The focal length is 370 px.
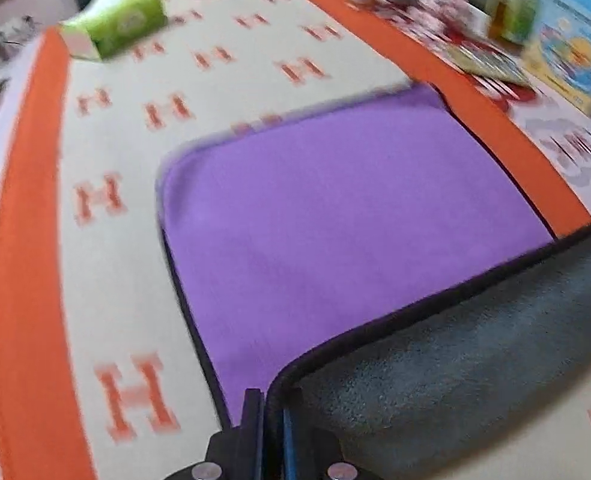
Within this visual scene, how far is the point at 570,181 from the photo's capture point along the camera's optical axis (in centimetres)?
30.5

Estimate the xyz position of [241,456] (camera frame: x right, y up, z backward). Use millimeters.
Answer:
(-12, -49, -73)

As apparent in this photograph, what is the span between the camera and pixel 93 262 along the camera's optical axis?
245 mm

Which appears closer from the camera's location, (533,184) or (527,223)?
(527,223)

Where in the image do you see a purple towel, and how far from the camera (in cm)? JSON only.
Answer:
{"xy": [338, 223], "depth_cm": 25.6}

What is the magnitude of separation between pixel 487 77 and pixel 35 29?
6.827ft

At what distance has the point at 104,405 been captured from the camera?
188mm

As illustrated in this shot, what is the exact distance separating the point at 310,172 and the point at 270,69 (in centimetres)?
17.5

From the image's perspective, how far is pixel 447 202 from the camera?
0.888ft

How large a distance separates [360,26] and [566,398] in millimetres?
496

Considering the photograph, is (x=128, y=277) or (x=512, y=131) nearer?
(x=128, y=277)

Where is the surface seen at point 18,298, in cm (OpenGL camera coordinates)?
(-21.6, -3.7, -22.9)

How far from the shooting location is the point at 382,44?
0.427 metres

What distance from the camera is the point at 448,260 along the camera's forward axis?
0.794 feet

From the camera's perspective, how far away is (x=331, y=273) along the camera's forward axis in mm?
235

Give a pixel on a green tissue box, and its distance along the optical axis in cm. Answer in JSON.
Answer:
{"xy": [113, 24], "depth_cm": 41.6}

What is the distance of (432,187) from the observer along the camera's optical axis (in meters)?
0.278

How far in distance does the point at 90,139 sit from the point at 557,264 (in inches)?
15.72

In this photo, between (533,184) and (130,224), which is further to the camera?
(533,184)
